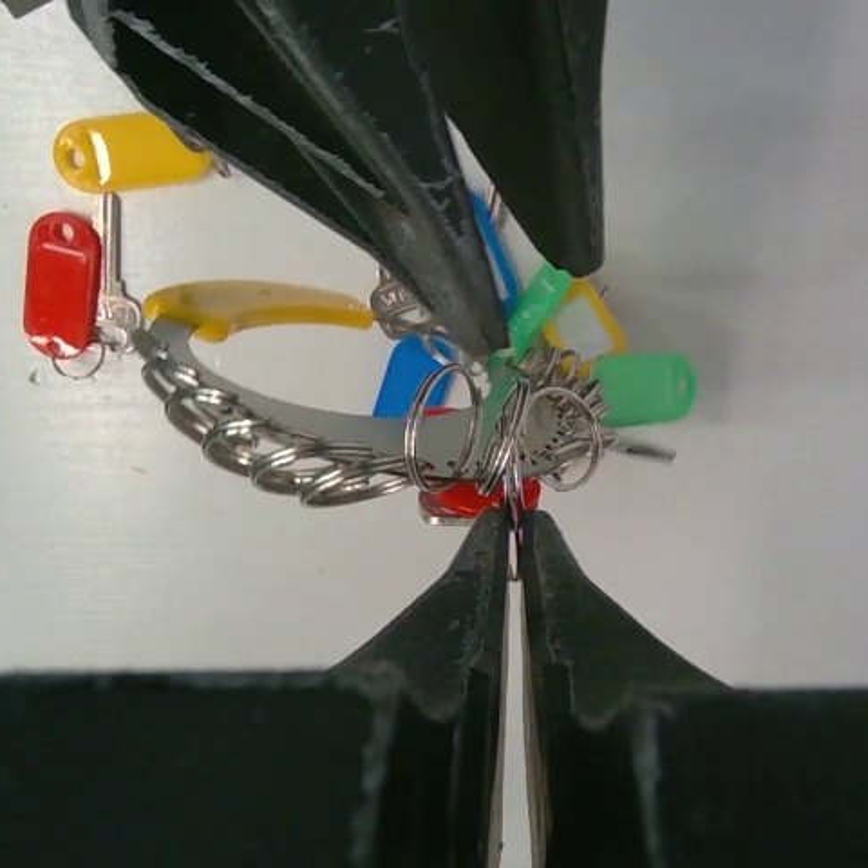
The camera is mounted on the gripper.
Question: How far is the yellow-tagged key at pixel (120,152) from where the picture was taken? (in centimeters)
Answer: 24.2 cm

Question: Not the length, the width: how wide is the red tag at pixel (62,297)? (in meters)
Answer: 0.024 m

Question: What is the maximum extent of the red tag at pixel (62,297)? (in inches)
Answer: 1.9 in

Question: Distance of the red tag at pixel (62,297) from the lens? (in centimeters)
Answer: 25.6 cm

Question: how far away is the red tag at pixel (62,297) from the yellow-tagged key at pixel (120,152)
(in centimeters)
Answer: 5.2 cm

